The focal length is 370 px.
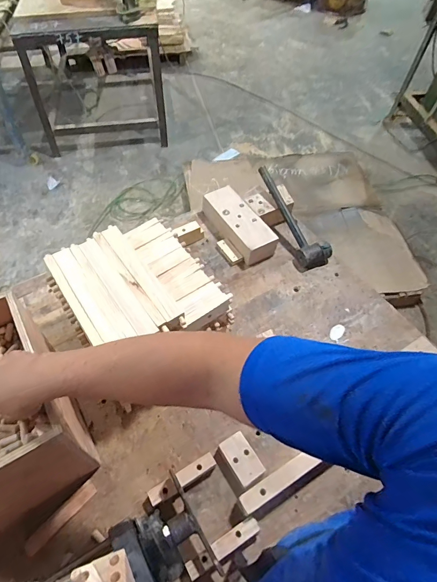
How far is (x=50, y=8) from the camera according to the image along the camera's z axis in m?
2.080

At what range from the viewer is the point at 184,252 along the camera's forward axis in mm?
735

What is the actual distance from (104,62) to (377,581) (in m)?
2.485

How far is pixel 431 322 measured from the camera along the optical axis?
187.1 cm

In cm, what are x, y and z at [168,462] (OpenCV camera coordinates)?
(-9.4, 30.6, 66.7)

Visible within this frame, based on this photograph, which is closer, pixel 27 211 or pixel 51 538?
pixel 51 538

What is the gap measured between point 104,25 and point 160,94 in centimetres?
45.5

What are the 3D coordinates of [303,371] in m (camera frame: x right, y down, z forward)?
(0.066, 0.064, 0.305)

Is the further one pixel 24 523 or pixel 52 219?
pixel 52 219

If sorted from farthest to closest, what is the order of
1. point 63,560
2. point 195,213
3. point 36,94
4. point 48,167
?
point 48,167 > point 36,94 > point 195,213 > point 63,560

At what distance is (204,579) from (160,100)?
233.3 cm

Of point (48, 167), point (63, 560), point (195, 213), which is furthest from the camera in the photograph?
point (48, 167)

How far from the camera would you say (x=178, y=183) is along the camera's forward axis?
233.9cm

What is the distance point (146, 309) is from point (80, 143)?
2364 millimetres

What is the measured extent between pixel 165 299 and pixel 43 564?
1.496 ft

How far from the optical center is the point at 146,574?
50.0 cm

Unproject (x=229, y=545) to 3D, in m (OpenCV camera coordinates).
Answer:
(0.013, 0.383, 0.576)

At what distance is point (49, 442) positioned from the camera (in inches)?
18.33

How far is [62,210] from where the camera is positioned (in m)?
2.134

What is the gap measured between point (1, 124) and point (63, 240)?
100.2 centimetres

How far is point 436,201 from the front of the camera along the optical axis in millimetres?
2267

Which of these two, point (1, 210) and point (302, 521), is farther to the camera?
point (1, 210)

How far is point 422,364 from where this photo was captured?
0.865 ft
